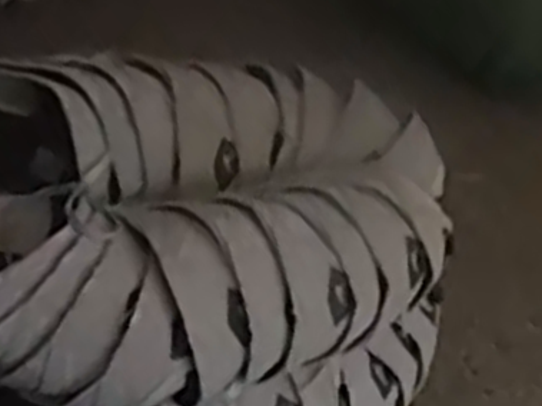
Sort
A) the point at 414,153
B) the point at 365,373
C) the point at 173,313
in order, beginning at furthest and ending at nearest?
the point at 414,153, the point at 365,373, the point at 173,313

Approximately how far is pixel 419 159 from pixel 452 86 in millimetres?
875

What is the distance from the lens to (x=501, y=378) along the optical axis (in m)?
1.229

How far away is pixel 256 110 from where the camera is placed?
3.142ft

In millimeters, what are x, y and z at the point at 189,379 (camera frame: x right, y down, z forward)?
(-60, 130, 788)

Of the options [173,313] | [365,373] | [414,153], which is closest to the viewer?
[173,313]

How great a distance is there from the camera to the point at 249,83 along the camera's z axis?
980 millimetres

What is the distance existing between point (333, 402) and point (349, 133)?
0.247 metres

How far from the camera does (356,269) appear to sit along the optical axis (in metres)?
0.829

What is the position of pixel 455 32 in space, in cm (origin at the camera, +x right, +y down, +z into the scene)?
(31.7, -29.3, 183.2)

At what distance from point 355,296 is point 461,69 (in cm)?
108.3

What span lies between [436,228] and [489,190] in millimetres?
705

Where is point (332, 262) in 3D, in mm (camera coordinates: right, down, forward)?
(47, 45, 809)

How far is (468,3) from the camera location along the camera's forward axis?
184.4cm

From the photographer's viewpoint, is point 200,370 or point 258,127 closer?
point 200,370

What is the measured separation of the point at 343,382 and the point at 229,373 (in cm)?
12.1

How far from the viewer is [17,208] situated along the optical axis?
869 mm

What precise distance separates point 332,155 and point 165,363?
27.5cm

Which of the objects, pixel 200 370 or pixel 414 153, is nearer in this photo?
pixel 200 370

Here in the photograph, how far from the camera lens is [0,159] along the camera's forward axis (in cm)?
98.6

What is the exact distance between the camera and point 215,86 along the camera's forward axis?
95.2 cm

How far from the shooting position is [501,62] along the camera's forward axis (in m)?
1.822
